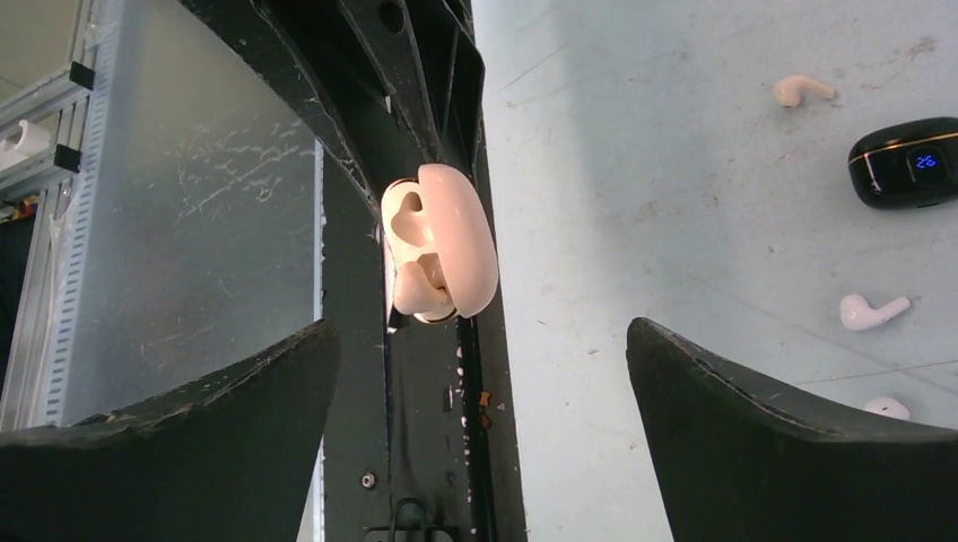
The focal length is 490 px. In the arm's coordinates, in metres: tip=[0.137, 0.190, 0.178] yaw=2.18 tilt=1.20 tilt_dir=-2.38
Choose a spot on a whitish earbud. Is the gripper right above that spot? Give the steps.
Whitish earbud: at (863, 316)
Where the gripper would land: (591, 372)
Error right in the image: about 0.142 m
Error up in the image: about 0.019 m
Image right, in the arm's axes = (cos(yaw), sin(yaw)) = (cos(2.18), sin(2.18)) = (-0.572, 0.820)
Image up, in the arm's axes = (-sin(yaw), cos(yaw)) = (-0.820, -0.572)
Move = error right * image right + error up * image up = 0.142 * (-0.572, 0.820) + 0.019 * (-0.820, -0.572) = (-0.097, 0.106) m
Goal = tip + move = (0.137, 0.190) + (-0.097, 0.106) = (0.040, 0.296) m
Length of the move = sqrt((-0.097)^2 + 0.106^2) = 0.144 m
Lined up (within 0.02 m)? 0.144 >= 0.02, so no
